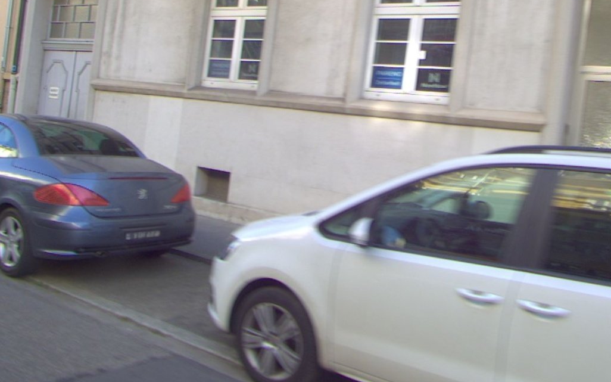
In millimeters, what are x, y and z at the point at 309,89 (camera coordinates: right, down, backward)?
(78, -1433, -8586)

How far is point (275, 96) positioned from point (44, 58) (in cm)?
679

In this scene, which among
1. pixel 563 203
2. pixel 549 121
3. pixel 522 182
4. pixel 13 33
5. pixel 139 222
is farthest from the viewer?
pixel 13 33

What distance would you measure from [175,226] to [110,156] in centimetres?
105

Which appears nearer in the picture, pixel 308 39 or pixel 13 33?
pixel 308 39

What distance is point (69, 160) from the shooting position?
19.5 feet

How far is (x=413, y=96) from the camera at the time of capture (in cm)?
775

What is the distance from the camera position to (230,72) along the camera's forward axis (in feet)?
31.7

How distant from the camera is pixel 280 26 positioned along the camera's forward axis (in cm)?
896

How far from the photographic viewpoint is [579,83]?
22.4ft

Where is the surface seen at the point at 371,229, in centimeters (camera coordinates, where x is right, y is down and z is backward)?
(38, 20, -332)

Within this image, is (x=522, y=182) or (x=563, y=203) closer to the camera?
(x=563, y=203)

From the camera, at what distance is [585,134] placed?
679cm

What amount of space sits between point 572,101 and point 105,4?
8706mm

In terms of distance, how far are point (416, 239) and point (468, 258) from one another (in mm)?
1296

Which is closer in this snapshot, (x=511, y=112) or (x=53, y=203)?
(x=53, y=203)

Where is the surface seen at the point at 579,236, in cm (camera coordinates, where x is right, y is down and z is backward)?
(136, 22, -281)

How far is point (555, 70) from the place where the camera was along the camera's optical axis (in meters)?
6.38

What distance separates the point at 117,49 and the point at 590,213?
33.2 feet

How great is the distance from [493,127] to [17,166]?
16.8 ft

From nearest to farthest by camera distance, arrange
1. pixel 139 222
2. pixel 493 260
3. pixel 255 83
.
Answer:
pixel 493 260 < pixel 139 222 < pixel 255 83

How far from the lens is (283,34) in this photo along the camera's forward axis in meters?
8.91

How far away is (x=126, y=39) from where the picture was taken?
1105 centimetres
